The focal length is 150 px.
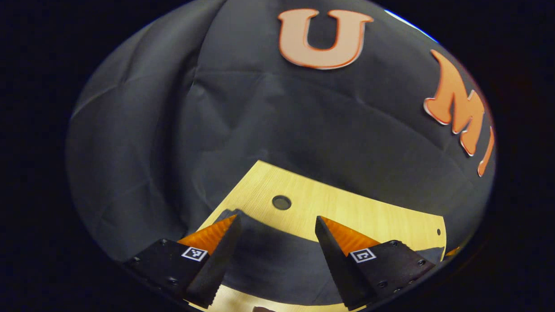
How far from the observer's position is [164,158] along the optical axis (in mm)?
439

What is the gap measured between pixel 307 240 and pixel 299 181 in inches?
8.31

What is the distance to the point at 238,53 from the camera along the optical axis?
0.286m

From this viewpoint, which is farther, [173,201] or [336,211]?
[173,201]

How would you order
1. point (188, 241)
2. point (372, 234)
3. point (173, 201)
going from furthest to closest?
point (173, 201), point (372, 234), point (188, 241)

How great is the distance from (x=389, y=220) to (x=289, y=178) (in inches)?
15.29

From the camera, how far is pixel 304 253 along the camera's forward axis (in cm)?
23.6

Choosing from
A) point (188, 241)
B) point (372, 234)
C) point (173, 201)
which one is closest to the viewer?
point (188, 241)

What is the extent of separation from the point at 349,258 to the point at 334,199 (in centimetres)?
36.4

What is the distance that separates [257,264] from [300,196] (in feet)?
0.782

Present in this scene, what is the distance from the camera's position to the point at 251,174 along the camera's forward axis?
1.414 feet

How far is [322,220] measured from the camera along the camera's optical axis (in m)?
0.126

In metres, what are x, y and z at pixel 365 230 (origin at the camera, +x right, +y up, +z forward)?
(0.249, -0.237, 0.298)

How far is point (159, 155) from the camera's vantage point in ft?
1.364

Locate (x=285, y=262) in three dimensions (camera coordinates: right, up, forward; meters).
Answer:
(0.015, -0.241, 0.212)

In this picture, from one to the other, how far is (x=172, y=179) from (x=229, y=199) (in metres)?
0.367

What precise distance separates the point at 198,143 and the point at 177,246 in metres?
0.512

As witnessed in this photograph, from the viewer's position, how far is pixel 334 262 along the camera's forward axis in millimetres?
71

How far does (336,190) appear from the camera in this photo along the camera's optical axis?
0.427 meters

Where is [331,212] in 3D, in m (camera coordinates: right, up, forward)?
(0.150, -0.177, 0.352)

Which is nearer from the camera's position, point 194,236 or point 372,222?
point 194,236

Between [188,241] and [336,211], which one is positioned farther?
[336,211]

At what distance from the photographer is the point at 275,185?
0.411 metres
